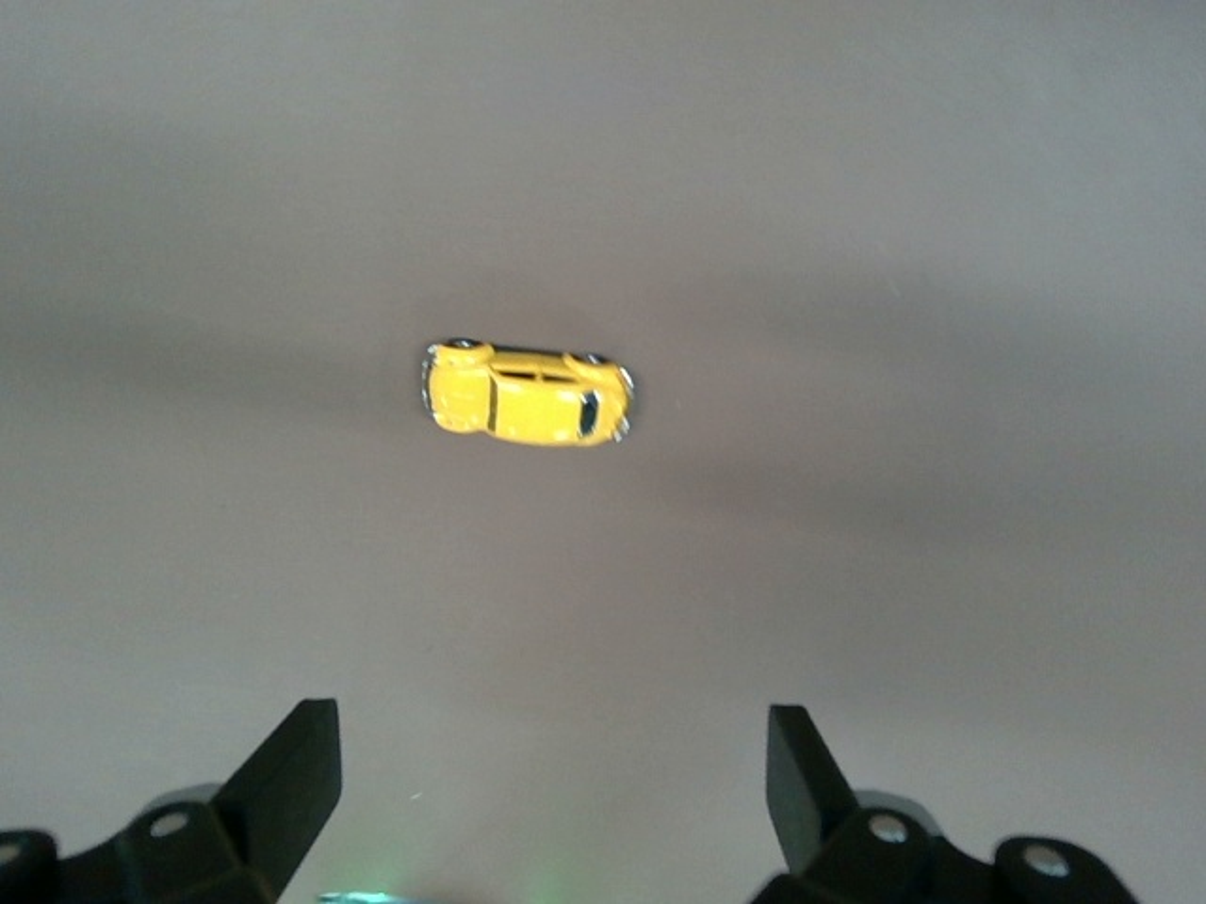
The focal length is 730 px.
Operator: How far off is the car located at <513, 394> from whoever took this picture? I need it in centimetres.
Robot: 36.1 centimetres.
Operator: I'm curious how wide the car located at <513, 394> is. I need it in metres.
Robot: 0.049 metres.
